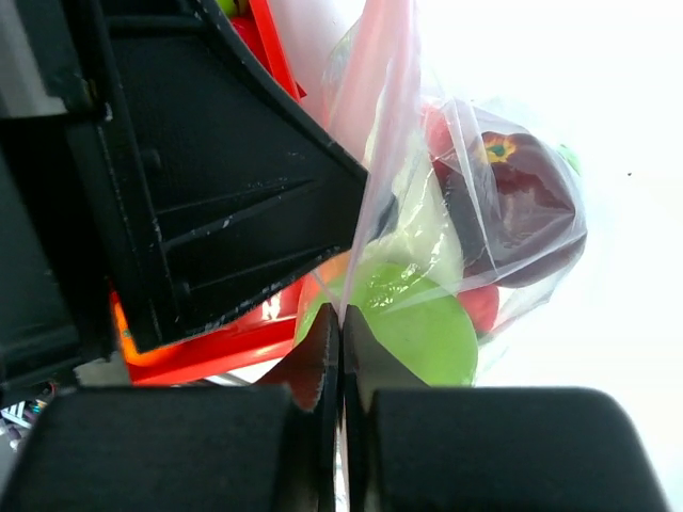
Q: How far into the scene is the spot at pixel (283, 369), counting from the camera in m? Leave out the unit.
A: 0.089
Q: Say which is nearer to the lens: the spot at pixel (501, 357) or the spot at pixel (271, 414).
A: spot at pixel (271, 414)
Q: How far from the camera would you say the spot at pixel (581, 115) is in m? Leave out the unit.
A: 0.344
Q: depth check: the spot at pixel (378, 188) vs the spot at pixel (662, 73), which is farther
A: spot at pixel (662, 73)
